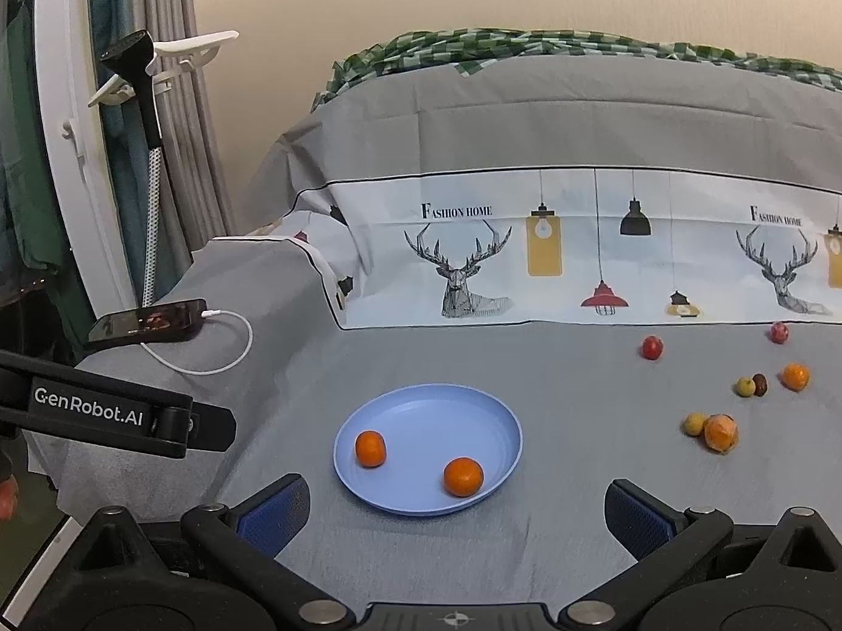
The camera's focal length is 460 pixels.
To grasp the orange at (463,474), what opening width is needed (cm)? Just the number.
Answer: 3.8
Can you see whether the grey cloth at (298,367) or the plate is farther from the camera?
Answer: grey cloth
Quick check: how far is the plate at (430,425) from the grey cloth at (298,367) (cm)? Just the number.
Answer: 23.2
